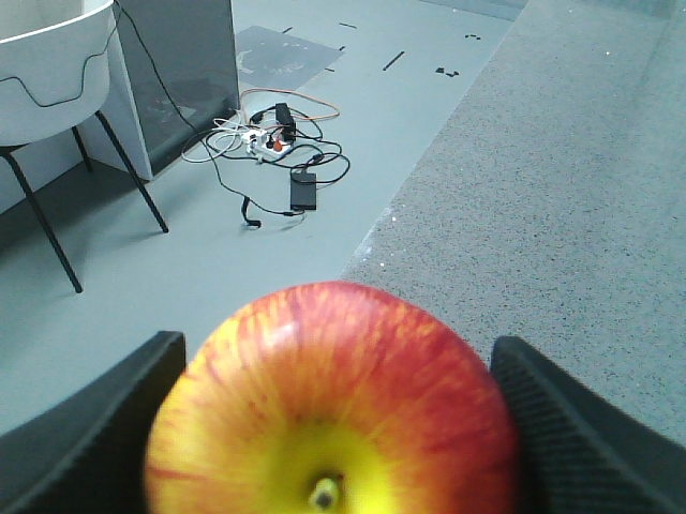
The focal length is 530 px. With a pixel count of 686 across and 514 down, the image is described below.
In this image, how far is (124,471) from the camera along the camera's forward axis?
89 mm

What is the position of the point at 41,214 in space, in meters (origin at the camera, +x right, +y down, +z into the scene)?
(-0.875, -0.077, 1.560)

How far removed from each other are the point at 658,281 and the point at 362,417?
667 millimetres

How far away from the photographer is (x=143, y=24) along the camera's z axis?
1.79m

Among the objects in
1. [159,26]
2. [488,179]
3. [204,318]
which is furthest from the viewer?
[159,26]

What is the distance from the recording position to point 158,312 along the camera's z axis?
1.63m

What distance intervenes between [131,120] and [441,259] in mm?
1589

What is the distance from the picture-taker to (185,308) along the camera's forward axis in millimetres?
1643

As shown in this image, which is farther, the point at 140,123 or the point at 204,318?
the point at 140,123

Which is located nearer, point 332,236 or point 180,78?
point 332,236

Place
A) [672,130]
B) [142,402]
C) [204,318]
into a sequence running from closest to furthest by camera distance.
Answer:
[142,402], [672,130], [204,318]

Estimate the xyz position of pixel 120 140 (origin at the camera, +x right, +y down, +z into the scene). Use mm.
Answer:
(-832, -379, 2013)

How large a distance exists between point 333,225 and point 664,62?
3.750 ft

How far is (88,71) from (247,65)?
1.48 metres

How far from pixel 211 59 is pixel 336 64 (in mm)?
890

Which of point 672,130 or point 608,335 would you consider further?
point 672,130

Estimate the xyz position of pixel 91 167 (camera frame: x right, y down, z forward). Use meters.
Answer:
(-0.996, -0.294, 2.133)

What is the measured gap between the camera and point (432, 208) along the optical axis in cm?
72.2

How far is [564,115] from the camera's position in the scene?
92.1 centimetres

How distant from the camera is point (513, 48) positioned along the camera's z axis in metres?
1.11

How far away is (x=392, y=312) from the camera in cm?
10.4

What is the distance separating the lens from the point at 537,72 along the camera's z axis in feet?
3.40

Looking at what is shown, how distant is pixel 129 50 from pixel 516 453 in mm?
1963
